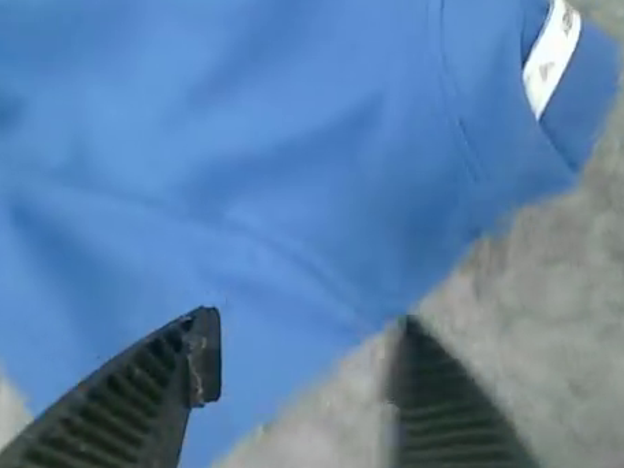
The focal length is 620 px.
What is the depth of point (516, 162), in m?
0.212
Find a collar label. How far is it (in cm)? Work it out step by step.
Location: (552, 51)
Endpoints: (532, 111), (567, 4)
Apparent size = √((567 − 532)² + (111 − 4)²) = 113 px
True size ≈ 3.6 cm
Distance from the camera = focal length × true size / apparent size = 620 × 3.6 / 113 = 19.8 cm
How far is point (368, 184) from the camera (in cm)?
21.1
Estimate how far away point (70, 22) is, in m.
0.196
